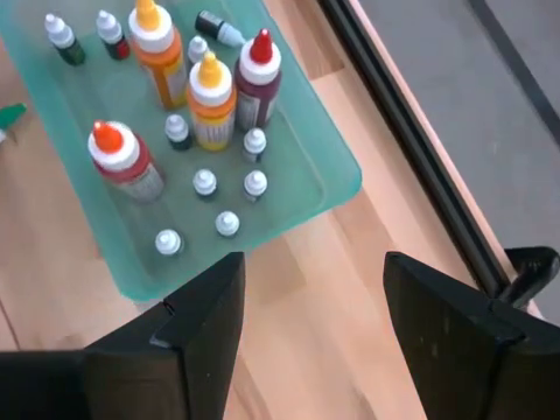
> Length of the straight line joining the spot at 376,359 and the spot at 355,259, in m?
~0.086 meters
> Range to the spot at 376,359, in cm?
It's roughly 31.8 centimeters from the lens.
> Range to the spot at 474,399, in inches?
I'd estimate 2.7 inches.
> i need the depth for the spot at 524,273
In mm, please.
It's 326 millimeters away.
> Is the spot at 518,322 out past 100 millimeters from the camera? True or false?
False
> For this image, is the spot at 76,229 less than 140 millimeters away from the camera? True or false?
False
